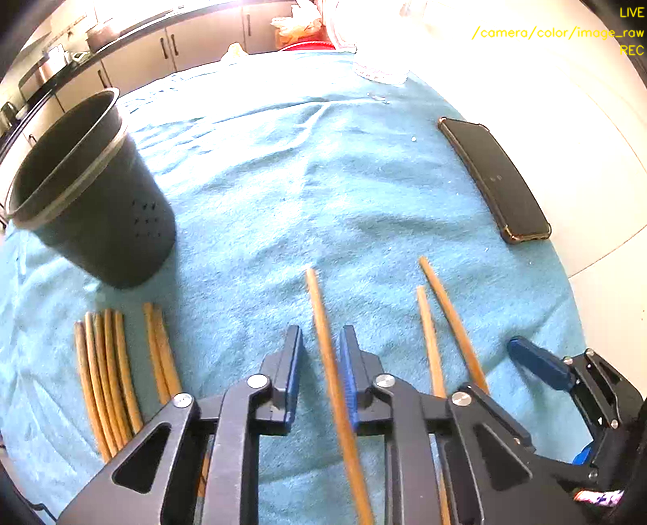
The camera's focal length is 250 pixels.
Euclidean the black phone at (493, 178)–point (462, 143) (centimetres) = 5.1
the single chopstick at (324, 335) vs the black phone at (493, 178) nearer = single chopstick
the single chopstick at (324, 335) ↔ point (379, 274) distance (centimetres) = 5.0
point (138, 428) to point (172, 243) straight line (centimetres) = 12.2
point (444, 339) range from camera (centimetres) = 13.4
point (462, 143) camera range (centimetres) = 20.5
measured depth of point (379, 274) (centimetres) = 14.8
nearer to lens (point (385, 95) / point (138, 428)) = point (138, 428)
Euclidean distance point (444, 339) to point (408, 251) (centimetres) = 6.1
